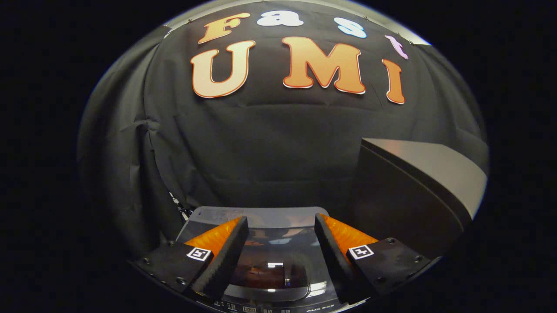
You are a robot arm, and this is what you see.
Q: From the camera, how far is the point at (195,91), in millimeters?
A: The distance between the camera and the point at (195,91) comes out to 493 millimeters.
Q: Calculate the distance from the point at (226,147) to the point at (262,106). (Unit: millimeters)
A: From the point at (226,147) to the point at (262,106) it is 266 millimeters.
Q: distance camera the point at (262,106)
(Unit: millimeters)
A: Seen from the camera, the point at (262,106) lies at a depth of 530 millimeters.
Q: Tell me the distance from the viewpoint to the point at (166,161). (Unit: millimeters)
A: From the viewpoint of this photo, the point at (166,161) is 588 millimeters away.
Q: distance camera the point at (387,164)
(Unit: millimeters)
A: From the lens, the point at (387,164) is about 186 millimeters away.
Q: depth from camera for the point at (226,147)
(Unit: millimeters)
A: As far as I can tell, the point at (226,147) is 617 millimeters from the camera.
